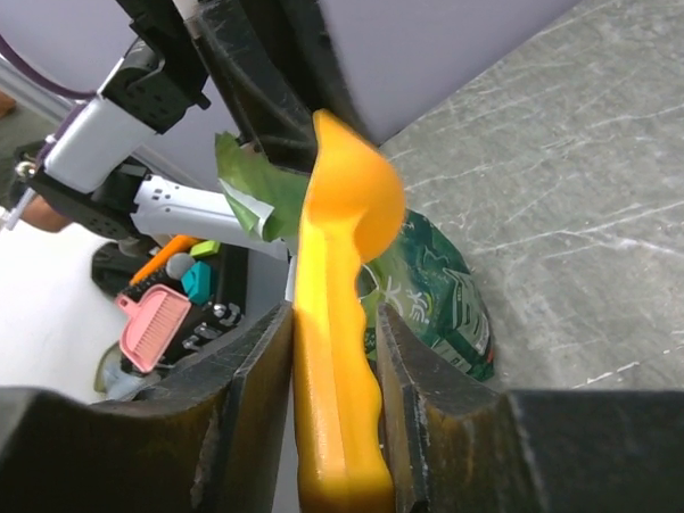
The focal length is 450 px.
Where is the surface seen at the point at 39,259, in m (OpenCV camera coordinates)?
(-1.746, 0.019, 2.588)

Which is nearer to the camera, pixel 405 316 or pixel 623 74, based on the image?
pixel 405 316

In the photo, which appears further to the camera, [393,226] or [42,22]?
[42,22]

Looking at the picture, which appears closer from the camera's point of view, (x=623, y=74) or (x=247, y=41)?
(x=247, y=41)

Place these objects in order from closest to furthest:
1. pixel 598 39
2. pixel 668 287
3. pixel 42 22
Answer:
pixel 668 287 → pixel 598 39 → pixel 42 22

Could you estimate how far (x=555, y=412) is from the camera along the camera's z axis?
0.105 ft

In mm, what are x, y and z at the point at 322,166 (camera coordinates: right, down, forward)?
(-8, -39, 192)

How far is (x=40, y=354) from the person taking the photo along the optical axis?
234.8cm

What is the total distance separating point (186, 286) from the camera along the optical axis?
799mm

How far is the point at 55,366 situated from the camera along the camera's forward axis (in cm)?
235.5

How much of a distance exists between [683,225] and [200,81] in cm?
45.4

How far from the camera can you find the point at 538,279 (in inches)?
18.91

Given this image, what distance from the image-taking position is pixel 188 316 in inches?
31.17

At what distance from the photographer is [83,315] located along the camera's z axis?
2552 millimetres

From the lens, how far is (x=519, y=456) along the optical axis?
3.1 centimetres

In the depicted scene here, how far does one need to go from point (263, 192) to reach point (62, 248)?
110.76 inches

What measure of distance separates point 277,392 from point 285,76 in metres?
0.18

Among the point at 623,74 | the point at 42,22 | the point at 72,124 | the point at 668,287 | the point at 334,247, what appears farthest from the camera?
the point at 42,22

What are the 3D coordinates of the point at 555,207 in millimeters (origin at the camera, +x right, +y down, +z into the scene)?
(248, -57, 510)

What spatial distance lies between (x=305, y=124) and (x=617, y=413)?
0.23m

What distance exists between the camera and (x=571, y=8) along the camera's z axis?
0.65 m

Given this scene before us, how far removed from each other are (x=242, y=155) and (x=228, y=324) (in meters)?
0.44

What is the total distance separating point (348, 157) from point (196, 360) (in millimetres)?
712
